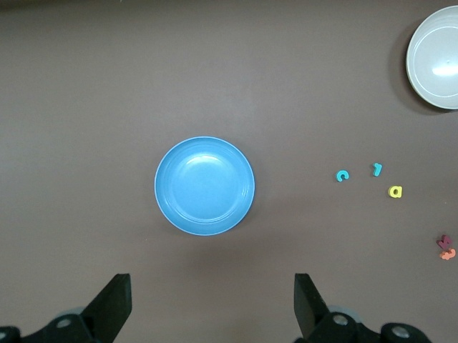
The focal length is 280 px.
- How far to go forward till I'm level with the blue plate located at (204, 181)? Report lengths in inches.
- 16.0 in
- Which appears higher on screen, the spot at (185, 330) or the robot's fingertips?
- the robot's fingertips
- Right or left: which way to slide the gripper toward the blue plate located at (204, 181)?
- left
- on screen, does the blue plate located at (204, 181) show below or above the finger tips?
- above
